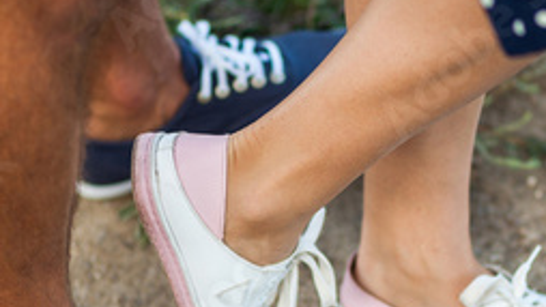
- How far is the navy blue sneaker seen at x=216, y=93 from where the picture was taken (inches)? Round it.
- The camera is 49 inches from the navy blue sneaker seen at x=216, y=93.
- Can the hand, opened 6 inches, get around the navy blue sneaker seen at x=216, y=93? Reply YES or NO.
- YES
